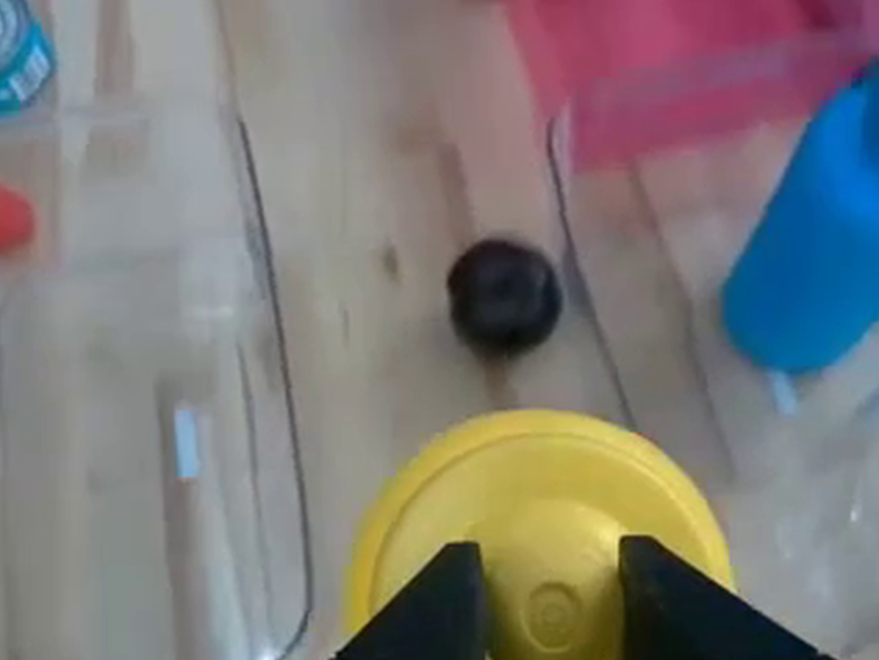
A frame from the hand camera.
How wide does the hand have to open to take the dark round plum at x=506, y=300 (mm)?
52
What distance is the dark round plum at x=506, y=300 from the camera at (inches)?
16.6
